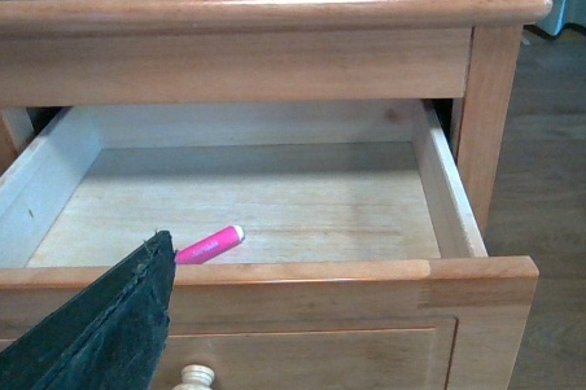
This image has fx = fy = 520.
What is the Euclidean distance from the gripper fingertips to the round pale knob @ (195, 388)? Around 21.9 cm, I'd say.
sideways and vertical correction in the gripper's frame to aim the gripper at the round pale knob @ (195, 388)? You'd move 8.2 cm to the left and 18.3 cm down.
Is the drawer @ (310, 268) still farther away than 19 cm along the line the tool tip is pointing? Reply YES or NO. NO
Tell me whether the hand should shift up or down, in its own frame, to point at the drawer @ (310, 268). To aim directly at the drawer @ (310, 268), the end effector must shift, in its own frame, down.
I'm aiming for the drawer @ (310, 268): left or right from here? That's left.
